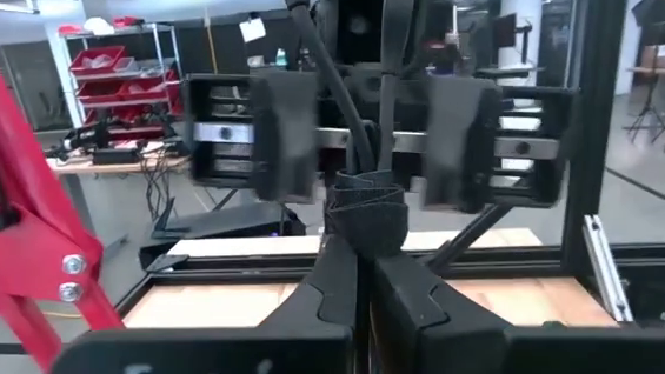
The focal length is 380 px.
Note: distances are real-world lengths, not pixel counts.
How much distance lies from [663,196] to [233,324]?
3.39m

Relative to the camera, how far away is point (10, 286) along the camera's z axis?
6.36 inches

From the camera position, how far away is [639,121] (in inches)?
162.32

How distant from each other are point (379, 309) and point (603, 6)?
1.918 ft

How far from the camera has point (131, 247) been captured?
2.82 m

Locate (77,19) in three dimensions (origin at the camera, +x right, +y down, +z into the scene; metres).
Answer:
(-3.160, -2.075, 4.634)

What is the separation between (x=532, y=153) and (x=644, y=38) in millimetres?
5025

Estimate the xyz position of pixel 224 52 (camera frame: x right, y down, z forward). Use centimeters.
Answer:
(-130.2, -161.8, 455.3)

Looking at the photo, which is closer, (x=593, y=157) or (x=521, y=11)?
(x=593, y=157)

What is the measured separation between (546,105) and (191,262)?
0.68 m

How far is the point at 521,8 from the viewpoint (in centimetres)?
374.6

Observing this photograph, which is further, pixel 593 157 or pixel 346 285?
pixel 593 157

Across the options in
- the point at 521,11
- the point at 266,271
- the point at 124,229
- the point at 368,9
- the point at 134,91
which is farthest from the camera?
the point at 134,91

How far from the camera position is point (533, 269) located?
0.60 m

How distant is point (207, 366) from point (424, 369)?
3.7 cm

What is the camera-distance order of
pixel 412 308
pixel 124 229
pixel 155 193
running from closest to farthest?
1. pixel 412 308
2. pixel 155 193
3. pixel 124 229

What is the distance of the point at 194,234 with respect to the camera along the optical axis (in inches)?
49.04

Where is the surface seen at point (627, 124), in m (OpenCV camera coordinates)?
(3.244, -0.692, 4.189)

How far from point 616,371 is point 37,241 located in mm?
196

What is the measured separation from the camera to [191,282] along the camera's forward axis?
2.195 ft

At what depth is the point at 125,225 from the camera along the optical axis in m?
3.23

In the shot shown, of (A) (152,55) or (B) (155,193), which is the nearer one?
(B) (155,193)

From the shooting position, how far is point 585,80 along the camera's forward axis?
512mm
